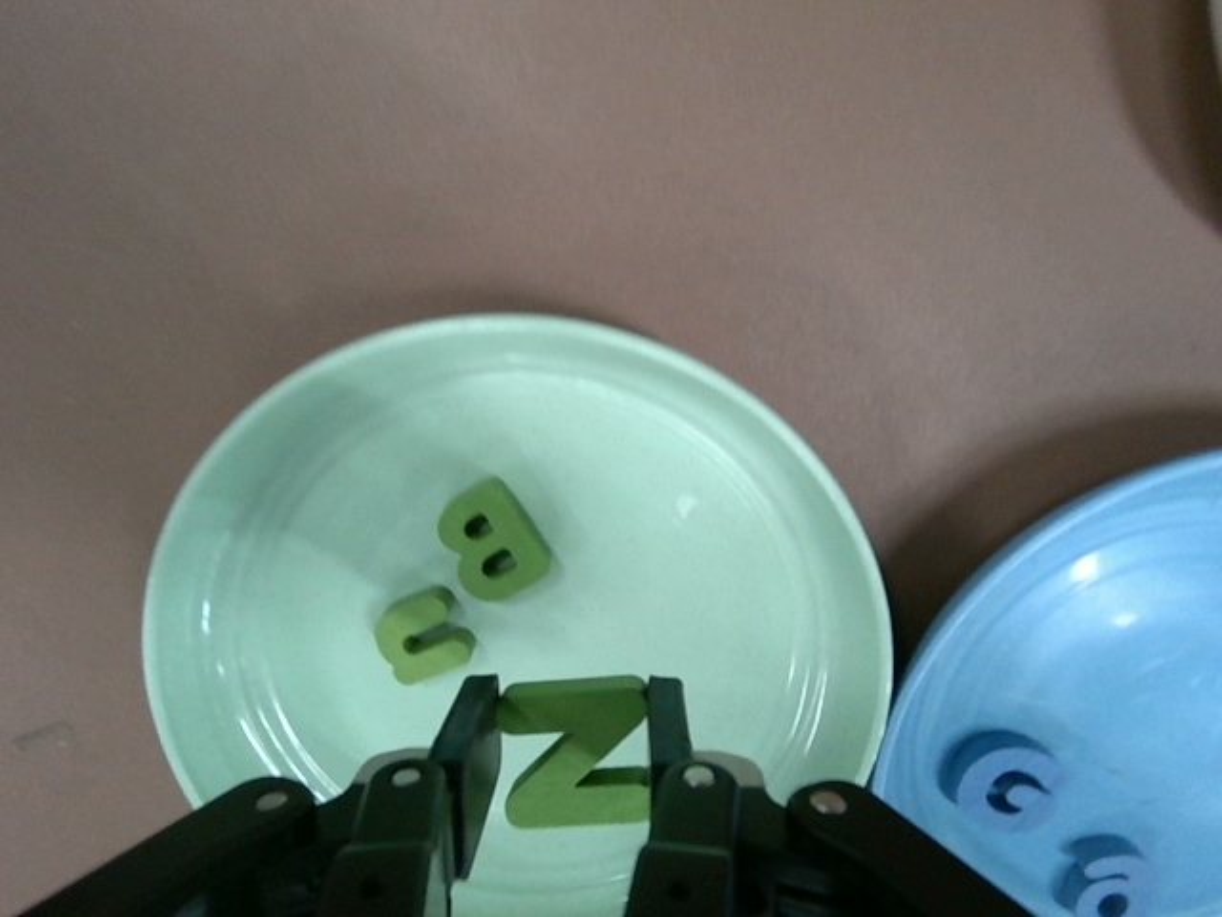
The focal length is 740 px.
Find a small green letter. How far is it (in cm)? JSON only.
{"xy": [485, 526], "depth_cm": 20.4}
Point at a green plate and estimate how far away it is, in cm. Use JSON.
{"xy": [715, 564], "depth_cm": 21.0}
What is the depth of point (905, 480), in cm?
20.9
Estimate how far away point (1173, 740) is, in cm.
22.9
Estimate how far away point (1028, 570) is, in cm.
20.4
